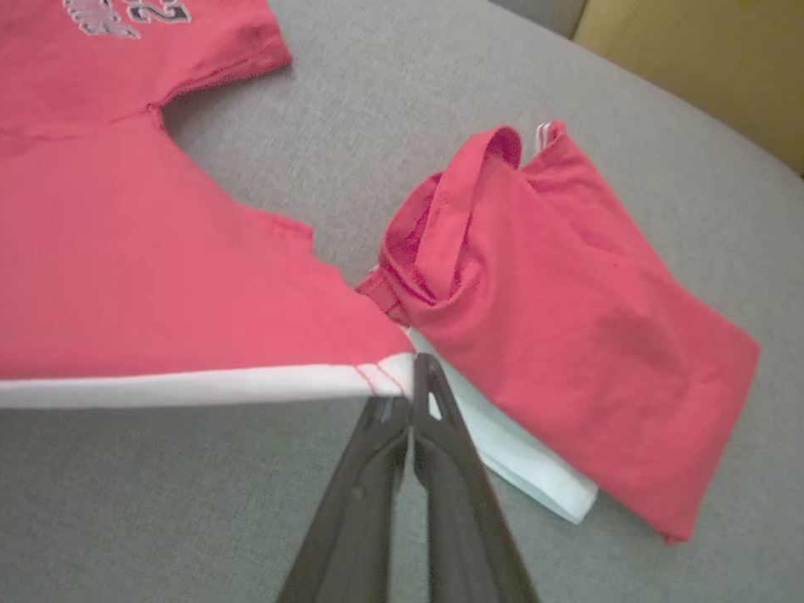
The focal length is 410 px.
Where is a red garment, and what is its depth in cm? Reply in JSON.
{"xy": [519, 273], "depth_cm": 19.2}
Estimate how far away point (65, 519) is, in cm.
17.9
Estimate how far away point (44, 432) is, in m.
0.18
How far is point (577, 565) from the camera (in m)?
0.21
